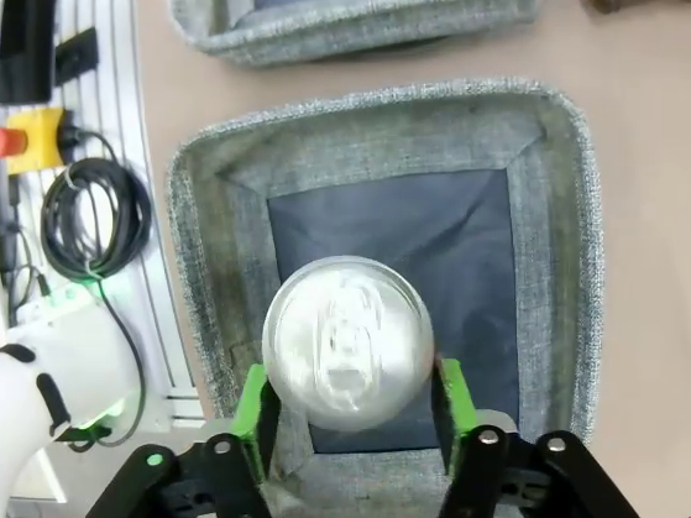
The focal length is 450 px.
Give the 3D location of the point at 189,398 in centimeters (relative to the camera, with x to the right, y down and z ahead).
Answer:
(-19.7, 17.6, 52.4)

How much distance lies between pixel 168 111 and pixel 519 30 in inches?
10.27

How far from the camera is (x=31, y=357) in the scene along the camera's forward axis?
36.7 cm

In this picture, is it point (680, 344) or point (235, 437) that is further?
point (680, 344)

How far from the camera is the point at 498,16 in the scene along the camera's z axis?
0.21m

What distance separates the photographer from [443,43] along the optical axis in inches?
10.76

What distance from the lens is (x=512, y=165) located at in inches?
10.52

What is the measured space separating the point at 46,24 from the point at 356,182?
42.5 cm

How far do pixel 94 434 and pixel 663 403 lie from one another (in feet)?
2.12

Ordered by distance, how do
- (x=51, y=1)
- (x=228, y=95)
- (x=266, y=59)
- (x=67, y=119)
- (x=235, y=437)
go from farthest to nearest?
(x=67, y=119) → (x=51, y=1) → (x=228, y=95) → (x=266, y=59) → (x=235, y=437)

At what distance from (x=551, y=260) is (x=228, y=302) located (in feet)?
0.70

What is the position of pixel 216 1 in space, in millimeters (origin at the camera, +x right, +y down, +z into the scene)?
(-82, -165, 247)

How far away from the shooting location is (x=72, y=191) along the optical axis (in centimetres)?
47.2

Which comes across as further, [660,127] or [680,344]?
[680,344]

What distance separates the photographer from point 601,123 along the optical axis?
266mm

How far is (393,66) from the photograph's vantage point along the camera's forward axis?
282 mm

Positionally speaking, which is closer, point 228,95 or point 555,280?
point 555,280

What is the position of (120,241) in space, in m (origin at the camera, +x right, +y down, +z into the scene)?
(-0.251, -0.020, 0.458)

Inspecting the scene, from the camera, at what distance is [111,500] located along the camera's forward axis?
7.9 cm

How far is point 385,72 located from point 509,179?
0.11 metres

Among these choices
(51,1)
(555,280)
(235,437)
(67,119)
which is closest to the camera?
(235,437)

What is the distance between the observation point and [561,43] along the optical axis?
259 millimetres

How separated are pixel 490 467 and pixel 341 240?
220 millimetres
